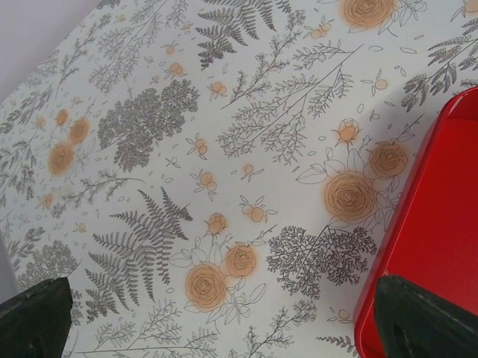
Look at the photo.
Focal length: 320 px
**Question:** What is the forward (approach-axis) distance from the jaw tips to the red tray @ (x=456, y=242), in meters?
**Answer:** 0.116 m.

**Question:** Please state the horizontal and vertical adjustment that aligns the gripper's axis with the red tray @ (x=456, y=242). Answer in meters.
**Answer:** Right 0.167 m, down 0.064 m.

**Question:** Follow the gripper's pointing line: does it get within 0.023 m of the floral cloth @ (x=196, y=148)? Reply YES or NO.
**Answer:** NO.

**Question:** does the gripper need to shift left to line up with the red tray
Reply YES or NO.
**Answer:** NO.

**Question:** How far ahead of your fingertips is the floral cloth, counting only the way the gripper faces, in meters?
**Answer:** 0.232 m.

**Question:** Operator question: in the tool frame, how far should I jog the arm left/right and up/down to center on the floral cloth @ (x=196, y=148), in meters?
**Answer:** Left 0.023 m, down 0.038 m.

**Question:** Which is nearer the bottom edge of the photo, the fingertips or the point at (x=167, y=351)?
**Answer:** The point at (x=167, y=351).

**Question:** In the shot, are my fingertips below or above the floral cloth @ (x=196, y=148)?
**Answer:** Below.

